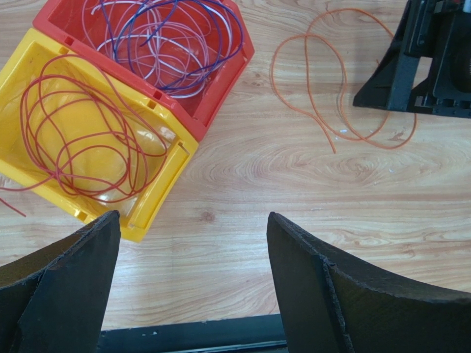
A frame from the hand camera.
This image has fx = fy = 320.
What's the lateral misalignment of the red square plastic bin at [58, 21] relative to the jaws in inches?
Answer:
left by 4.9
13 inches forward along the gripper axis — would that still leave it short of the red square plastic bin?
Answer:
No
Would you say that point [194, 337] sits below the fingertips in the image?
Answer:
Yes
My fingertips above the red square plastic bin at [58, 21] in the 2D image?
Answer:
No
